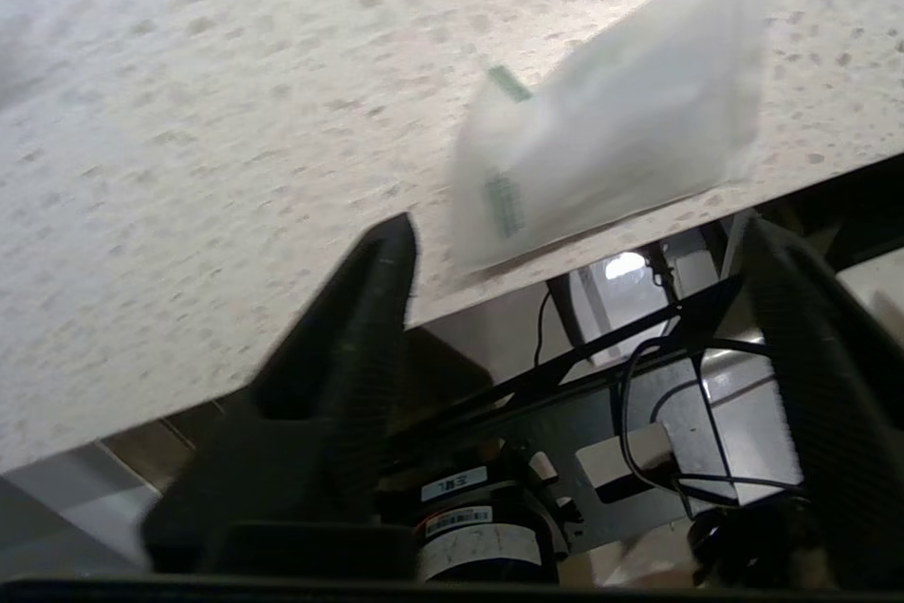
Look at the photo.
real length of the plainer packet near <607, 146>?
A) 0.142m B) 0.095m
B
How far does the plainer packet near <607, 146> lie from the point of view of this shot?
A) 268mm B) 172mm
B
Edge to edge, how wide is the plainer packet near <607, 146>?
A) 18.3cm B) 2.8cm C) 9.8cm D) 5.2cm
D
